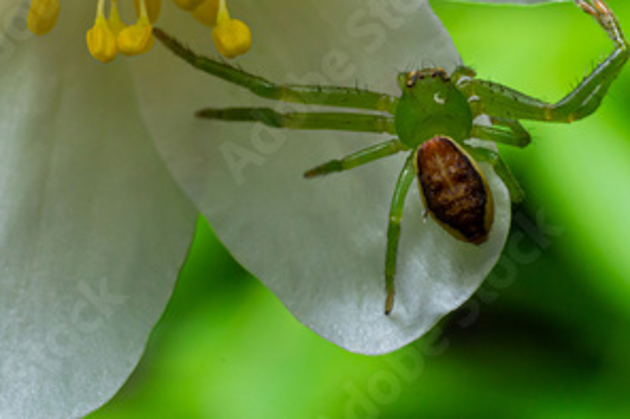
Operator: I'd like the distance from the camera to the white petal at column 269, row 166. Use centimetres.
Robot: I'd say 5.8 centimetres.
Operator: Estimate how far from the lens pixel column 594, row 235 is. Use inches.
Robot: I'd say 2.6 inches.
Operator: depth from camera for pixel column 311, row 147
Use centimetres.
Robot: Somewhere near 5.8 centimetres.
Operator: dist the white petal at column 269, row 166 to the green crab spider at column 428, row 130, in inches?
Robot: It comes to 0.2 inches.
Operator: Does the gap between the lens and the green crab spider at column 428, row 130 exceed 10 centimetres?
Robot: no
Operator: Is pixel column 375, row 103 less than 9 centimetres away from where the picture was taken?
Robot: yes
